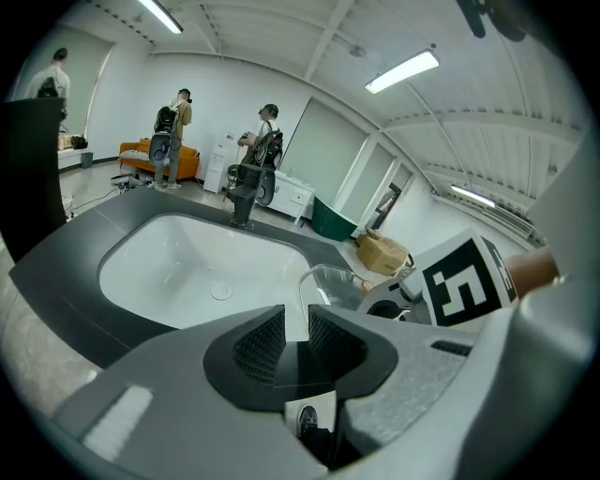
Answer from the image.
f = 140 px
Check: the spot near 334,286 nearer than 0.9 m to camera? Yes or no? Yes.
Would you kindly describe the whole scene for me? A wide-angle view looks past a gripper's dark jaws to a white basin set in a dark countertop, with a clear container and a black-and-white marker to the right. Behind it, three people stand in a bright, white-walled room with an orange sofa, white cabinets, a cardboard box and a dark green tub.
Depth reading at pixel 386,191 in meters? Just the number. 3.54
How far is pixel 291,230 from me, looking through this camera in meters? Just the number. 2.61
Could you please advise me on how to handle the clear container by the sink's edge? Grip it gently but securely and keep it level, as it looks like it could crack or slip if squeezed too hard or dropped.
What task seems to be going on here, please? Someone seems to be handling a clear container over a white basin using hand-held grippers, though the exact goal isn't clear.
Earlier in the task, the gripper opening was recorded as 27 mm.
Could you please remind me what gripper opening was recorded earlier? The gripper opening was recorded as 27 mm.
